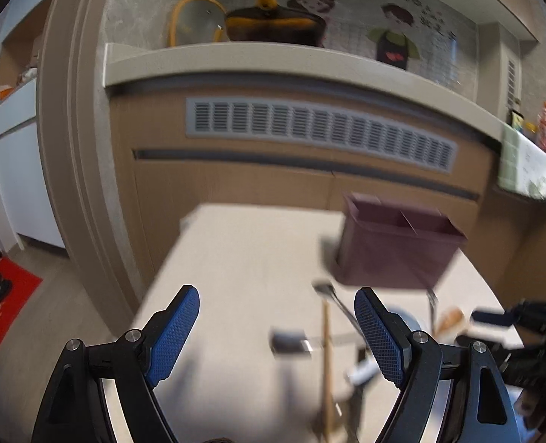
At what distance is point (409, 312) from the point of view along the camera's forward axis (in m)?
0.262

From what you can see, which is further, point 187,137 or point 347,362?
point 187,137

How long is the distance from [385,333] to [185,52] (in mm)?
471

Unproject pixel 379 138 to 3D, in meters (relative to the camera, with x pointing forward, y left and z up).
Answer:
(0.407, -0.212, 0.166)

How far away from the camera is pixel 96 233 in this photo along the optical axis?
0.409 metres

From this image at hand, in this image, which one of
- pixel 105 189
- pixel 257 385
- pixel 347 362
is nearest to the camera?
pixel 257 385

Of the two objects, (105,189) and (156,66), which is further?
(105,189)

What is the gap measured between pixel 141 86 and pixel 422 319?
0.650m

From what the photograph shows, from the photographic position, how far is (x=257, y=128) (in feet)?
1.360

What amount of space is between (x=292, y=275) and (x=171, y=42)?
732mm

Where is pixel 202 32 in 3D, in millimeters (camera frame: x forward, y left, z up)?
(620, 266, 704)

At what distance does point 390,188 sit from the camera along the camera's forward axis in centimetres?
45.7

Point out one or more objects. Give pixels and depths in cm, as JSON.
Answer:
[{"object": "grey vent grille", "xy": [320, 132], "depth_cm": 41.2}]

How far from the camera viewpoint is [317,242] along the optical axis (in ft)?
1.288

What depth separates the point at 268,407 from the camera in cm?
15.8

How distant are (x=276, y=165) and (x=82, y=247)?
496 millimetres

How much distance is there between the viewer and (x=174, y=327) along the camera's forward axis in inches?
3.17

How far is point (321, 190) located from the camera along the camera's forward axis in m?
0.471
